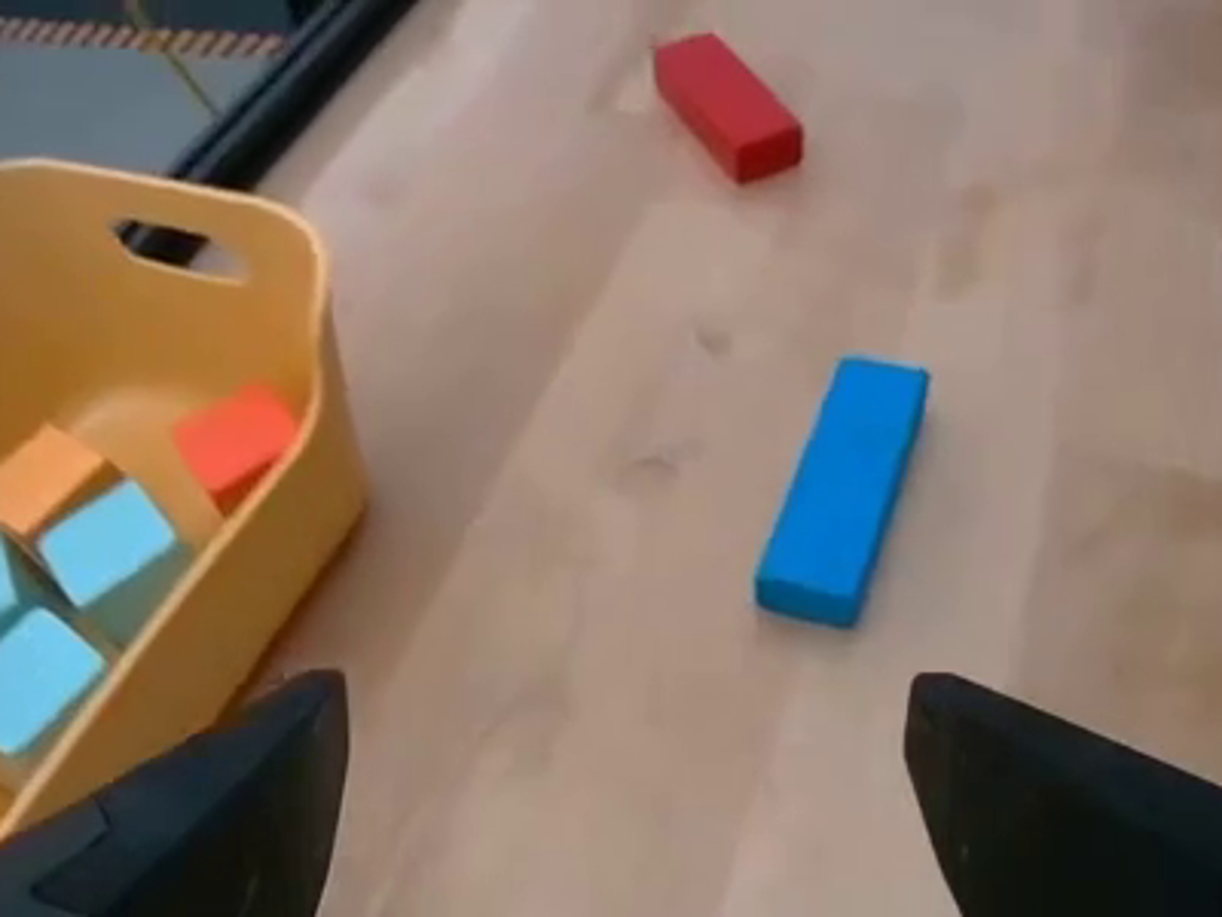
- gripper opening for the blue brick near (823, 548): 2.5 centimetres.
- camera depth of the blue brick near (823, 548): 23.4 centimetres.
